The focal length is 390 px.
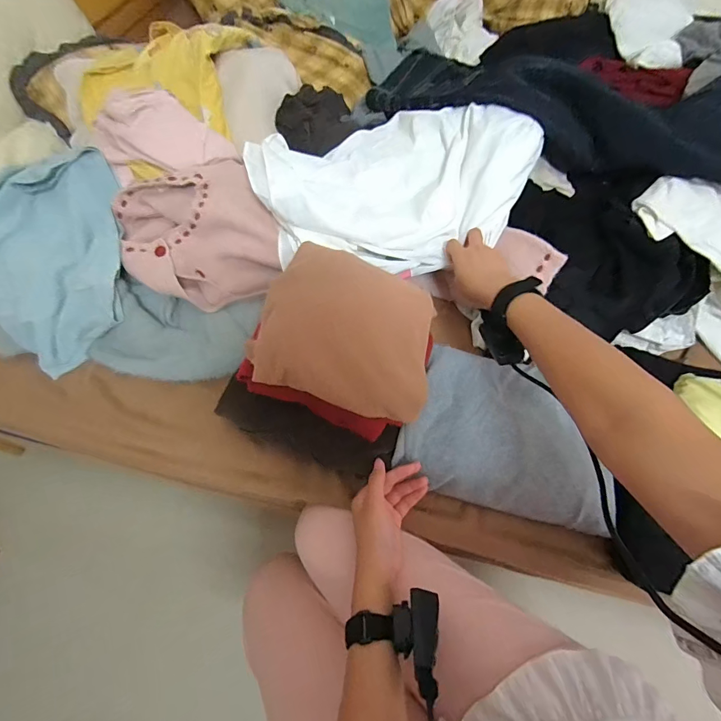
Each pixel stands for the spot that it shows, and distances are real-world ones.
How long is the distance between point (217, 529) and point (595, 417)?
1149 millimetres

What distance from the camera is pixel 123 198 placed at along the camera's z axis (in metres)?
0.628

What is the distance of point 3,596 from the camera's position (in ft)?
3.297

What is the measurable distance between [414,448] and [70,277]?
0.579 metres

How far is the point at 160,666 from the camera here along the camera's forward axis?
1.062 metres

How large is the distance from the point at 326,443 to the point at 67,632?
3.545 ft

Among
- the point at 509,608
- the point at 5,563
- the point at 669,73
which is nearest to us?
the point at 509,608

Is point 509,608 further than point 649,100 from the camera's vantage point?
No

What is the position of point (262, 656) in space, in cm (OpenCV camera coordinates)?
(-12.9, 38.9, 51.6)

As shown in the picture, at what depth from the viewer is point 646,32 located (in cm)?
75.4

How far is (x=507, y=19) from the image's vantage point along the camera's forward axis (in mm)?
1065

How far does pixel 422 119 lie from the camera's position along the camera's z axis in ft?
2.189

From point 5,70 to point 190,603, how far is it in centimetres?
130.0

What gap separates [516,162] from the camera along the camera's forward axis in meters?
0.588

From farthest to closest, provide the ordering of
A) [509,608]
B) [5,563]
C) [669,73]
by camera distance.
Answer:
[5,563] → [669,73] → [509,608]

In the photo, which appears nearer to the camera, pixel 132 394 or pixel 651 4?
pixel 132 394

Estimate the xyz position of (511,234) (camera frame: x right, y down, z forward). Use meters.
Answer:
(0.231, -0.193, 0.599)

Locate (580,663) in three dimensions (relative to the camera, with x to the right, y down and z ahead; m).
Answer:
(0.231, 0.318, 0.412)

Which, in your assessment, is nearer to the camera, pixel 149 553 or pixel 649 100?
pixel 649 100

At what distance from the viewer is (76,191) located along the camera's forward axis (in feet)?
2.088

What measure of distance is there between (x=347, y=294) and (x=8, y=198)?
62.4 cm

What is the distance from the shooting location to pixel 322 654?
1.749 feet

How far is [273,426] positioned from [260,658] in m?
0.304
